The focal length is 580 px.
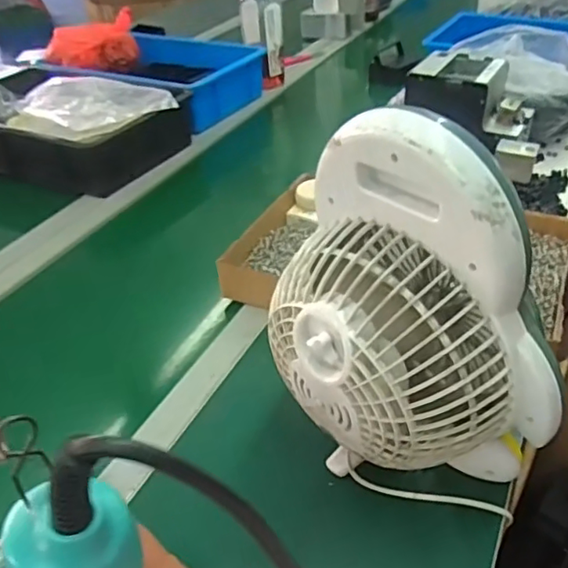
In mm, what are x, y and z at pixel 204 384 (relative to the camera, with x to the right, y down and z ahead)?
(-81, 104, 596)

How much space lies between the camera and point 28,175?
1.028 metres

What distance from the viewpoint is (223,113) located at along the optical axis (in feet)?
4.014

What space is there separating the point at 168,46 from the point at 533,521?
125.9 cm

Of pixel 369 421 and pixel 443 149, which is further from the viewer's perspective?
pixel 369 421

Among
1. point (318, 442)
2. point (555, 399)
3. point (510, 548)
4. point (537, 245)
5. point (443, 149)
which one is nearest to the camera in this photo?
point (443, 149)

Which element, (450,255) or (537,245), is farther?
(537,245)

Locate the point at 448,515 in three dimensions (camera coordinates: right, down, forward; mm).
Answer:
(137, 192, 458)

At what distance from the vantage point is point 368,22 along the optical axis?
1.849 meters

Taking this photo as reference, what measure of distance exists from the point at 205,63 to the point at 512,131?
77.1 centimetres

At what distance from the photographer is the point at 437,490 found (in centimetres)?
47.6

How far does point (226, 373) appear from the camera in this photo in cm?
60.6

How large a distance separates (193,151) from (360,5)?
0.862m

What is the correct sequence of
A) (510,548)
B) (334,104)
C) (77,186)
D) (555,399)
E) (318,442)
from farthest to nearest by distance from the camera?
(334,104), (77,186), (510,548), (318,442), (555,399)

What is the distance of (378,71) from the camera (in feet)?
4.563

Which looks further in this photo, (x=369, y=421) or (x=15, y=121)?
(x=15, y=121)

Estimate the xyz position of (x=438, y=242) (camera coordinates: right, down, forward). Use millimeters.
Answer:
(101, -26, 384)

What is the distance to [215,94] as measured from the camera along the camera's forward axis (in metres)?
1.191

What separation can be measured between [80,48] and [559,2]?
3.519 feet

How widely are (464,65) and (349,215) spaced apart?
0.655 meters

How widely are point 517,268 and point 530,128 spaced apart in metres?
0.746

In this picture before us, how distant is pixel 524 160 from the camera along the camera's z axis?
2.751 feet

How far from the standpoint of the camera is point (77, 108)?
104.6cm
